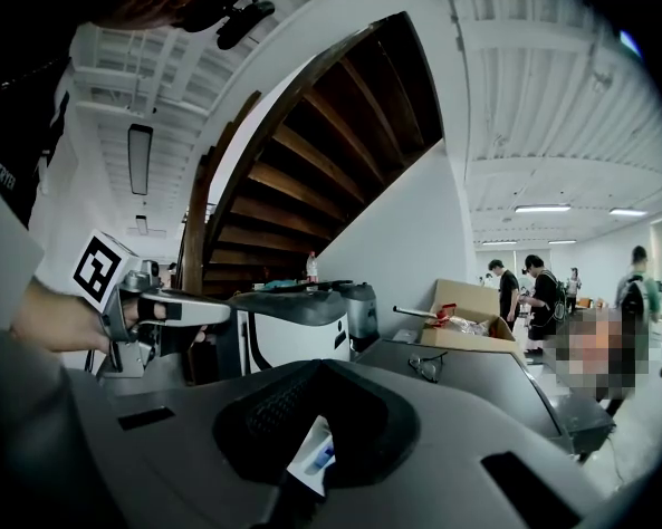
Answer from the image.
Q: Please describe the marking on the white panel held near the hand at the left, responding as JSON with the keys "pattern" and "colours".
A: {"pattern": "square fiducial-style marker", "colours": ["black", "white"]}
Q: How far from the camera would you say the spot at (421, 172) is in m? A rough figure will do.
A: 1.5 meters.
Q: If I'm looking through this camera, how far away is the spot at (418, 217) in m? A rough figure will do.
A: 1.5 meters.
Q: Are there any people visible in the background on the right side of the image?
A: Yes, several people are visible in the background on the right.
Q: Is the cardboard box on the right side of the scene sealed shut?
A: No, it is open.
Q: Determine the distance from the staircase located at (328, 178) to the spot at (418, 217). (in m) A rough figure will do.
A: 0.9 meters.
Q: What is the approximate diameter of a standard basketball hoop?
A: About 46 centimetres (18 inches)
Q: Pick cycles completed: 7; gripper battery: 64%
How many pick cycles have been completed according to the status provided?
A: 7 pick cycles
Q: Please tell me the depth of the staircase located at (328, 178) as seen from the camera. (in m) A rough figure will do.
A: 1.2 meters.
